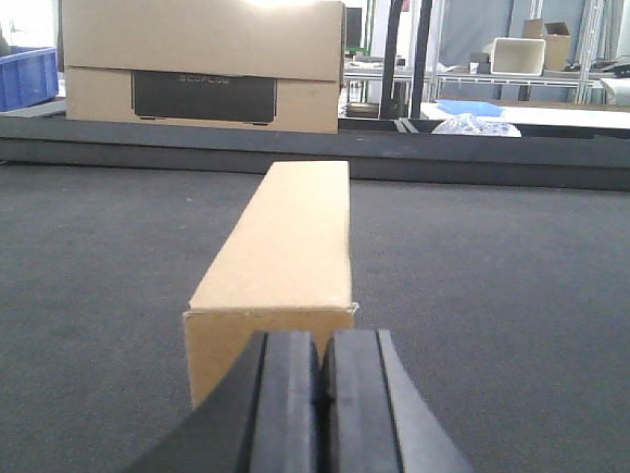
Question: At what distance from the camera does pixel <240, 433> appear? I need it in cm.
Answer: 8.2

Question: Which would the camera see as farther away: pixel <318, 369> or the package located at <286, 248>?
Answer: package located at <286, 248>

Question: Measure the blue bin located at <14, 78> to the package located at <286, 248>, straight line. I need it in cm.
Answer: 162.9

